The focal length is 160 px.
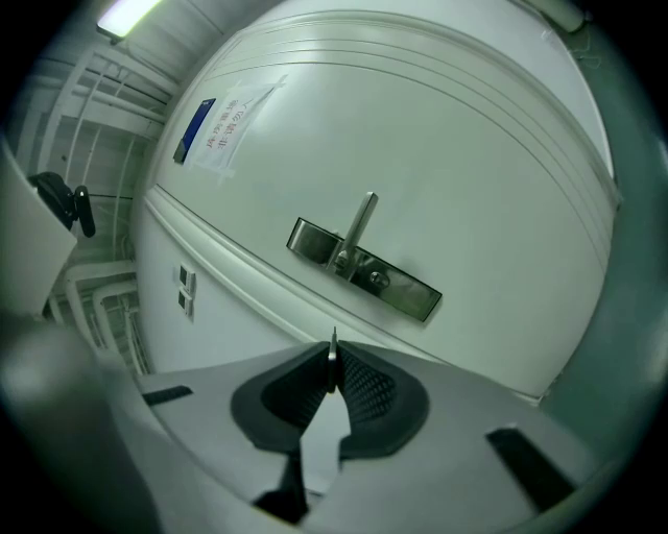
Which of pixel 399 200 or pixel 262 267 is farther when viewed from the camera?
pixel 262 267

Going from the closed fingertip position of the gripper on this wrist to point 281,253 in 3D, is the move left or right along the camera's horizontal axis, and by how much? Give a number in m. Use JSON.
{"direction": "left", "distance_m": 0.111}

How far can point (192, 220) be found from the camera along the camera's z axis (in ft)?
1.28

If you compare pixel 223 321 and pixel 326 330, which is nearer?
pixel 326 330

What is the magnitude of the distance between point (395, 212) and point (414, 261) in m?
0.10

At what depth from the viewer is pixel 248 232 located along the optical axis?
346mm

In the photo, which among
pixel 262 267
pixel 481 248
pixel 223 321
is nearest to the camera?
pixel 481 248

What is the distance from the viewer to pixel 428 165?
246mm

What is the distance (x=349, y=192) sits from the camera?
0.939 feet

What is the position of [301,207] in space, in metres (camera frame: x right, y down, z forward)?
(-0.070, -0.119, 0.310)

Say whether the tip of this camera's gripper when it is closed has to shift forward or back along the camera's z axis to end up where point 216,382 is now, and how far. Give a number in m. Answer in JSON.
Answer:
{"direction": "back", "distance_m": 0.063}

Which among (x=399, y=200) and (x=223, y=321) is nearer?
(x=399, y=200)

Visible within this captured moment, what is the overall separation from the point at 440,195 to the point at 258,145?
426 millimetres

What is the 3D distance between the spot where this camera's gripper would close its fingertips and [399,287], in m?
0.22

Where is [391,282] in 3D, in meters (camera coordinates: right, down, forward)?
(0.106, 0.033, 0.283)

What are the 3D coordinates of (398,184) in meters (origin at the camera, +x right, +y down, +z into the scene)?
(0.118, -0.151, 0.265)

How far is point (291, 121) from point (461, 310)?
1.852 feet

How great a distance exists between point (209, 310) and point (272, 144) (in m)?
0.52

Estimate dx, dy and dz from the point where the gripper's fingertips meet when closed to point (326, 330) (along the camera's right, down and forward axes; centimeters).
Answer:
(-1.2, 8.7, 21.5)

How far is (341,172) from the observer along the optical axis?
0.930 ft

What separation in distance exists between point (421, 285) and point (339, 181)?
252mm

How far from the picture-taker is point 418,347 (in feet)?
0.98

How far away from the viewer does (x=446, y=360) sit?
0.941 feet

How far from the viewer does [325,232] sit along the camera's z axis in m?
0.29

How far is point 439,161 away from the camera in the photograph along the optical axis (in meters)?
0.24

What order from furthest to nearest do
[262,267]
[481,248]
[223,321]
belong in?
[223,321]
[262,267]
[481,248]

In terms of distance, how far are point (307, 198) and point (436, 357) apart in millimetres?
453
